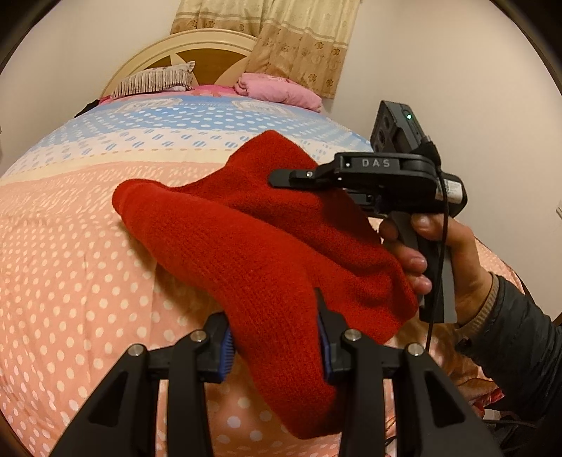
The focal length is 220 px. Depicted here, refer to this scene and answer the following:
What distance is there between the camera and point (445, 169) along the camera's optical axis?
1077 millimetres

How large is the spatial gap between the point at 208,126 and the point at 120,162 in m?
0.293

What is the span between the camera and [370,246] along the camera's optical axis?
0.152 metres

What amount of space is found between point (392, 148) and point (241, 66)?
67.23 inches

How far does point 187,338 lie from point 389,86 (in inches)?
84.43

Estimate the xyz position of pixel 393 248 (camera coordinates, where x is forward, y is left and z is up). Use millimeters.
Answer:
(158, -99, -8)

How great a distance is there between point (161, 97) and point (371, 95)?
1.761 meters

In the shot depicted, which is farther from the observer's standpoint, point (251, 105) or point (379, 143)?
point (251, 105)

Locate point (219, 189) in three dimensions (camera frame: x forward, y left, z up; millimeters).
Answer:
(197, 52, 48)

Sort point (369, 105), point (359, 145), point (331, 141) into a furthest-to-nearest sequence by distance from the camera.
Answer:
point (369, 105) > point (359, 145) > point (331, 141)

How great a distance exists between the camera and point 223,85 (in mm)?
1326

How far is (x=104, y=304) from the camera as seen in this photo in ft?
0.432

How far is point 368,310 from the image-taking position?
147 millimetres

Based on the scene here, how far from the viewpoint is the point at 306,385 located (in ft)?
0.224

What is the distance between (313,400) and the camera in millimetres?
66

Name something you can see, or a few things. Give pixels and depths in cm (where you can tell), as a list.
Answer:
- headboard (196, 45)
- bed (70, 246)
- red knitted garment (246, 239): 10.7 cm
- striped pillow (154, 81): 96.1 cm

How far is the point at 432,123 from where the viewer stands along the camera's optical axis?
3.531 feet

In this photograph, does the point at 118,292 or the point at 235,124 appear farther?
the point at 235,124
